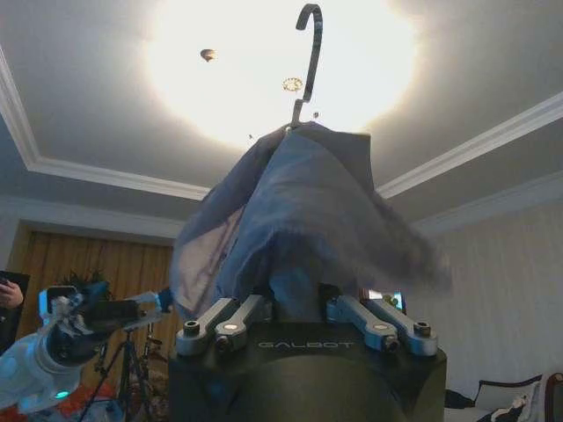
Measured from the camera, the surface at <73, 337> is 43.1cm away.
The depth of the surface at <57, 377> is 45.4cm.
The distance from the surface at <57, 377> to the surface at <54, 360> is 3.3cm.
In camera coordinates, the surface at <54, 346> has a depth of 44.2cm.
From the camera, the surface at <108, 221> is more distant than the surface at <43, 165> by 99.4cm.
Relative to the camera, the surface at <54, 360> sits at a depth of 43.9cm.
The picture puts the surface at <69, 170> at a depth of 297.8cm.
